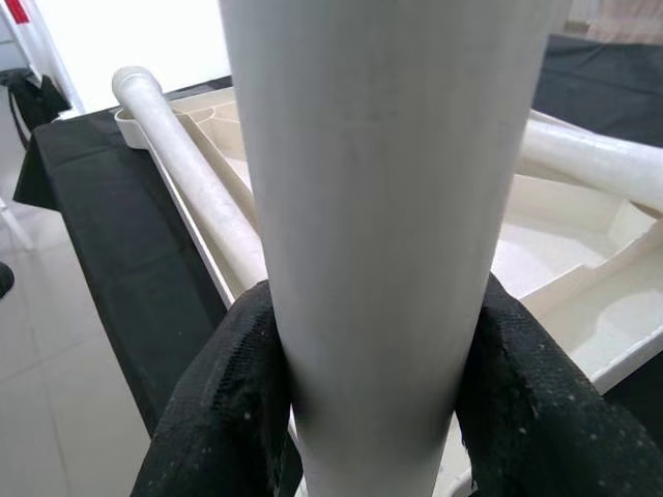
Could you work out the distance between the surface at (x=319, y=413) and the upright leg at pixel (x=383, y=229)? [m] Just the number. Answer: 0.039
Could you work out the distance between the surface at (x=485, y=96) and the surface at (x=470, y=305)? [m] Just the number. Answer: 0.029
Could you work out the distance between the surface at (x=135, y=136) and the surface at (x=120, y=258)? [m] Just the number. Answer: 0.189
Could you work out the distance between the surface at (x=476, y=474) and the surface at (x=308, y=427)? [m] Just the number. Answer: 0.030
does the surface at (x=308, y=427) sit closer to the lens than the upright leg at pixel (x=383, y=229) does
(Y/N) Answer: N
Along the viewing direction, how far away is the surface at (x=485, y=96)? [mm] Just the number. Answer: 49
